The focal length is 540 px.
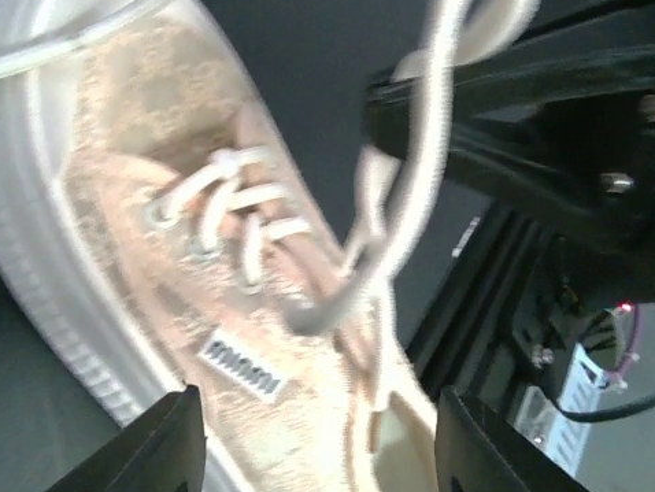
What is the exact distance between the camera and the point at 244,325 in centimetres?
15.3

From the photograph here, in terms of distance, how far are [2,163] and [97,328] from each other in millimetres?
53

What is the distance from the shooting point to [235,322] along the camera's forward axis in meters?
0.152

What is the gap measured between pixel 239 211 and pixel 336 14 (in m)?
0.188

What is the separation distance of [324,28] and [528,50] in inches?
7.82

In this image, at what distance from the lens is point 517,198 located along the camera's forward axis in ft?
0.466

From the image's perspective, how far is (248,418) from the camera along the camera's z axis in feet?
0.505

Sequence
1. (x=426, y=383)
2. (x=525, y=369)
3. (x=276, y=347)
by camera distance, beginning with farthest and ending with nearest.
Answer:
(x=525, y=369) > (x=426, y=383) > (x=276, y=347)

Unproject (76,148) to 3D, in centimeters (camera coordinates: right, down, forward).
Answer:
(-6.9, -2.7, 14.4)

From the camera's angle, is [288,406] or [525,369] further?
[525,369]

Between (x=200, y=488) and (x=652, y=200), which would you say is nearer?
(x=200, y=488)

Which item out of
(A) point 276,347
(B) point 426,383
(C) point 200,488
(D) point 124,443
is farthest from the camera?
(B) point 426,383

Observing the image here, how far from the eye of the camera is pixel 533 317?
0.357 m

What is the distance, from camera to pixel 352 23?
31.4cm

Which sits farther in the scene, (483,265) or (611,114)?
(483,265)

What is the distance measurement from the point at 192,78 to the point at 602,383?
38.4cm

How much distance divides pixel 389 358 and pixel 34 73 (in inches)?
5.05

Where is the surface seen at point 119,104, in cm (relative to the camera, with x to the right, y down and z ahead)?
(-6.2, -4.2, 15.9)

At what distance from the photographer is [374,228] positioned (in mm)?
138

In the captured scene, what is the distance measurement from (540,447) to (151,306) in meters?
0.283

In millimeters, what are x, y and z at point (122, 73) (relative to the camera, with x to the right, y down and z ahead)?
(-62, -52, 161)

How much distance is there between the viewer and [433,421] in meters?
0.177

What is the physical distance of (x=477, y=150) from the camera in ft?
0.442
